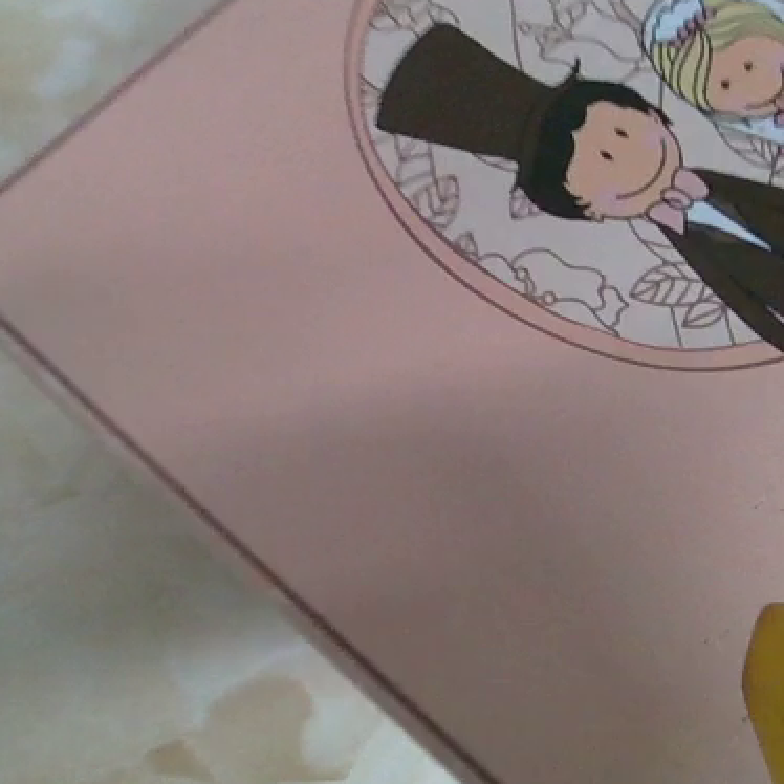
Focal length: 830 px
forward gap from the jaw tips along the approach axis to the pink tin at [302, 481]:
4 centimeters
